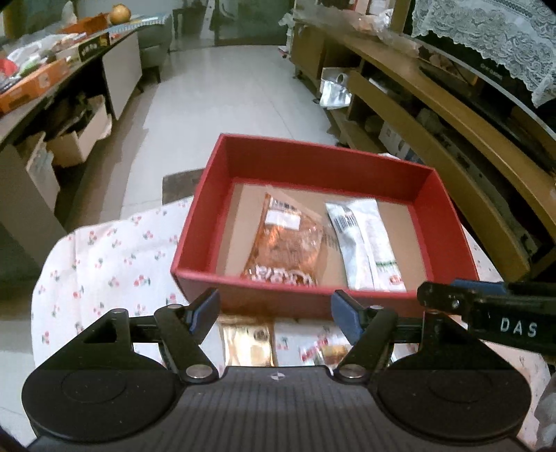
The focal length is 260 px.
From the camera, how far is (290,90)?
3.995 feet

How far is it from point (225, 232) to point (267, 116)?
0.869 metres

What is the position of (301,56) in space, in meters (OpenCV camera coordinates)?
(0.123, -0.932, 1.124)

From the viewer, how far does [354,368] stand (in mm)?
61

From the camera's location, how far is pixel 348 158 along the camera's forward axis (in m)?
0.295

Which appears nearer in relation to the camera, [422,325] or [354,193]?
[422,325]

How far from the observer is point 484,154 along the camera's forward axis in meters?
0.298

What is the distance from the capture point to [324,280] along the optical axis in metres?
0.260

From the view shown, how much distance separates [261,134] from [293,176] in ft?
2.197

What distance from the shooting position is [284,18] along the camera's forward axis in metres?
1.309

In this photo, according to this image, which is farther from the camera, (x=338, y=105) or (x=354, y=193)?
(x=338, y=105)

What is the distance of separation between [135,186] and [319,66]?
0.908m

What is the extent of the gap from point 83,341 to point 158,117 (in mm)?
1144

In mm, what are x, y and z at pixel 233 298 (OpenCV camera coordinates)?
(-35, 51, 201)

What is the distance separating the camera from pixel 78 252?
0.767 feet

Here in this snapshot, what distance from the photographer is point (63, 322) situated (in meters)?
0.185

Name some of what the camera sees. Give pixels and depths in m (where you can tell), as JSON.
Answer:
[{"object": "golden packet", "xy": [247, 342], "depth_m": 0.209}, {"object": "white floral tablecloth", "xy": [114, 250], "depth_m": 0.247}, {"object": "red-and-white packet", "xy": [323, 349], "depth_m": 0.206}, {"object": "white packet", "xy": [369, 243], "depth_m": 0.261}, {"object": "red box", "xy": [313, 150], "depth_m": 0.292}, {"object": "dark counter", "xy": [51, 91]}]

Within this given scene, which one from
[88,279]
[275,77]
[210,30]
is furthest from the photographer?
[210,30]
